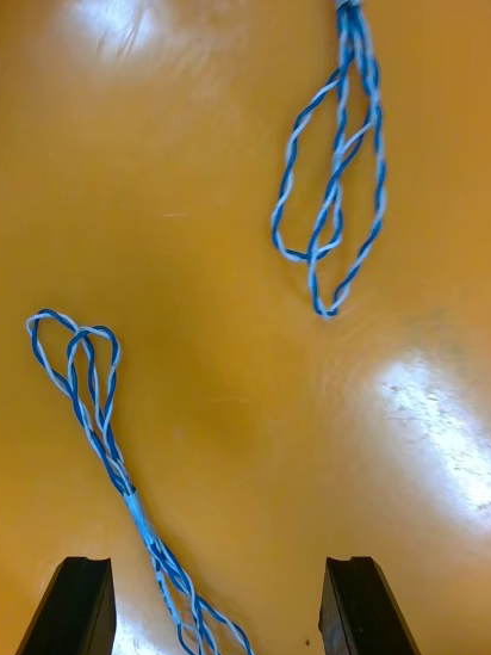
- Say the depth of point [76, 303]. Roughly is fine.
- 13cm
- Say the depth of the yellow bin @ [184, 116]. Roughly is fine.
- 12cm
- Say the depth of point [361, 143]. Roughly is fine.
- 13cm
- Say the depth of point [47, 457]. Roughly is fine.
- 14cm
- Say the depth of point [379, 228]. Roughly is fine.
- 12cm
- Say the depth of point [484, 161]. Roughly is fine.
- 13cm
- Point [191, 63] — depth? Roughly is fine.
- 12cm
